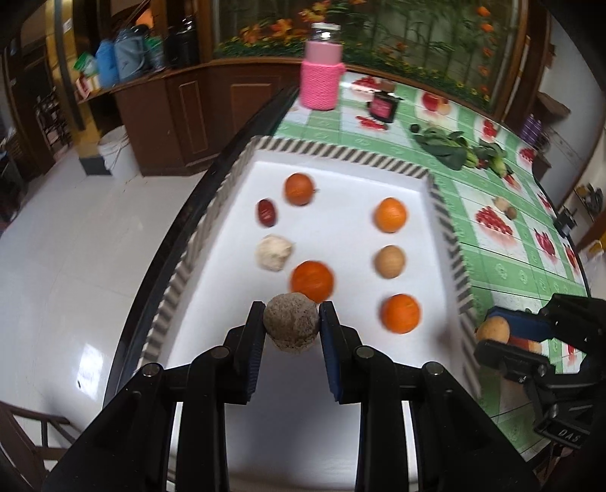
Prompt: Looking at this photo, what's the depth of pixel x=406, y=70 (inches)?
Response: 34.5 in

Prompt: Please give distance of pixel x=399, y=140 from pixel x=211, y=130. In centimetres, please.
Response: 130.2 cm

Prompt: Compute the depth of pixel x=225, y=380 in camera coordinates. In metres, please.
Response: 0.069 m

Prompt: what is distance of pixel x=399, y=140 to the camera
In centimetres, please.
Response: 35.9 cm

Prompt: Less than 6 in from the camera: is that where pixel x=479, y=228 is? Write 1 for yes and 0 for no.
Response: 0

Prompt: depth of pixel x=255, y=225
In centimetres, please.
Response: 21.6 cm

